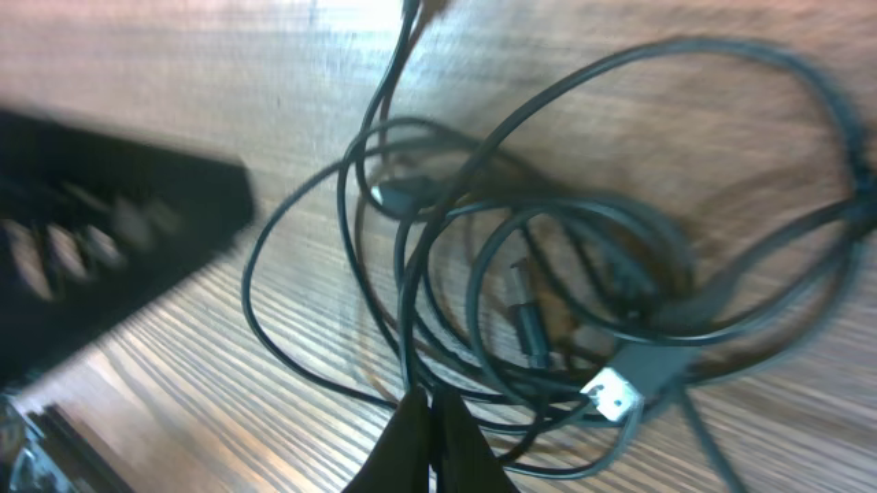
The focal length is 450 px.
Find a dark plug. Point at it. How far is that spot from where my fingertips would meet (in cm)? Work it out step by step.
Where the fingertips would meet: pixel (433, 408), depth ≈ 9.5 cm
Dark plug: pixel (525, 310), depth ≈ 14.8 cm
Ahead = object depth - fingertip depth = 14.8 - 9.5 = 5.3 cm
Right of the fingertips ≈ 3.1 cm
Down from the fingertips ≈ -1.3 cm
Total distance = sqrt(ahead^2 + right^2 + down^2) = sqrt(5.3^2 + 3.1^2 + (-1.3)^2) = 6.3 cm
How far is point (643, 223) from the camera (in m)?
0.129
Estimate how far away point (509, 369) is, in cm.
15.4
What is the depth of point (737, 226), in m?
0.120
